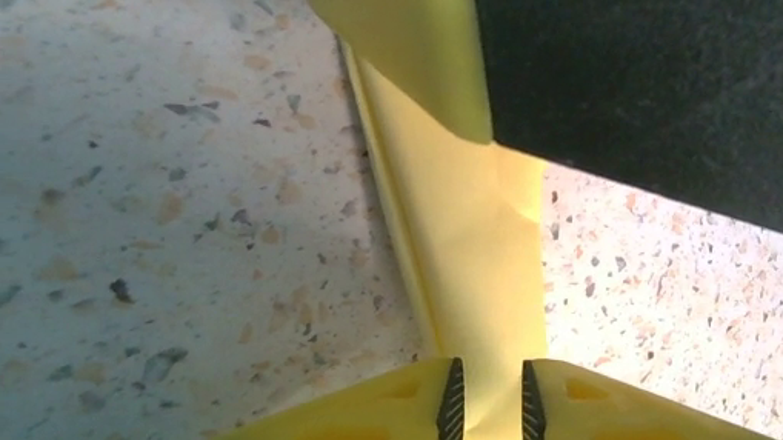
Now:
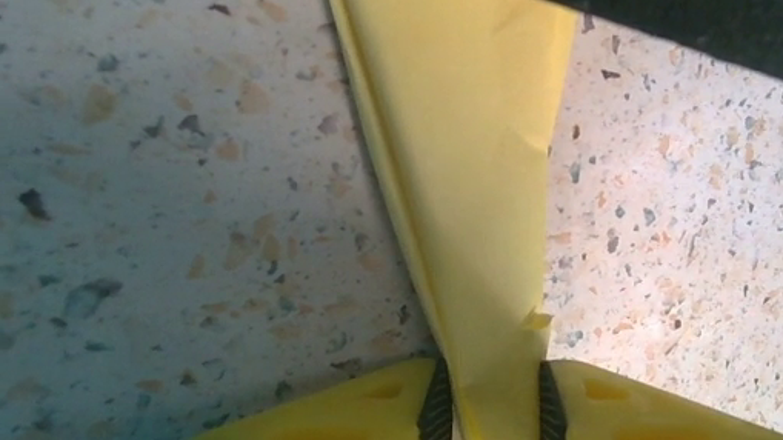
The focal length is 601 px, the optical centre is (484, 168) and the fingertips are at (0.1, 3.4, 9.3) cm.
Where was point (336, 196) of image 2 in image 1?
[357, 266]
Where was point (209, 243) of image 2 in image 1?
[257, 313]
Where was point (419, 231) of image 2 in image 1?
[427, 288]
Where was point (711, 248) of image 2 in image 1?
[677, 286]
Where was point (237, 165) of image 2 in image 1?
[278, 247]
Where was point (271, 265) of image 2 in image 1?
[306, 327]
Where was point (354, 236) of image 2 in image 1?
[372, 298]
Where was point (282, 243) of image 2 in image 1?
[314, 309]
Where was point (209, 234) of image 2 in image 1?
[256, 305]
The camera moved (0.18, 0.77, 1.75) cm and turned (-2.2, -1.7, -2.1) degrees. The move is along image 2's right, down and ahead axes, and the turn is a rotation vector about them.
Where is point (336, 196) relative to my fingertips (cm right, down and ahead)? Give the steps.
Match in image 1: (357, 266)
Lens distortion: small
Without the rotation = (357, 266) rotated by (2.2, 1.7, 2.1) degrees = (373, 238)
Disparity in y = 238 - 196 = 42 px
Pixels from centre = 238 - 168 = 70 px
Depth = (focal length * move down - pixels from centre * move ahead) / disparity = (601 * 0.77 - 70 * 1.75) / 42 = (462.77 - 122.5) / 42 = 340.27 / 42 = 8.1 cm
Right of the camera = (x - centre x) * depth / focal length = (336 - 484) * 8.1 / 601 = -2.0 cm
Down from the camera = (y - centre y) * depth / focal length = (196 - 168) * 8.1 / 601 = 0.4 cm
Offset = (right, down, depth) - fingertips = (-2.0, 0.4, 8.1) - (0.1, 3.4, 9.3) = (-2.1, -3.0, -1.2) cm
Between the fingers? no
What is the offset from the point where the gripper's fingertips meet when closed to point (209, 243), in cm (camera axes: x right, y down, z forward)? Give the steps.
Match in image 1: (257, 313)
Lens distortion: small
Without the rotation = (257, 313) rotated by (2.2, 1.7, 2.1) degrees = (274, 279)
Disparity in x = 274 - 209 = 65 px
Pixels from centre = 274 - 484 = -210 px
Depth = (focal length * move right - pixels from centre * move ahead) / disparity = (601 * 0.18 - (-210) * 1.75) / 65 = (108.18 - (-367.5)) / 65 = 475.68 / 65 = 7.3 cm
Right of the camera = (x - centre x) * depth / focal length = (209 - 484) * 7.3 / 601 = -3.3 cm
Down from the camera = (y - centre y) * depth / focal length = (243 - 168) * 7.3 / 601 = 0.9 cm
Offset = (right, down, depth) - fingertips = (-3.3, 0.9, 7.3) - (0.1, 3.4, 9.3) = (-3.4, -2.5, -2.0) cm
Between the fingers? no
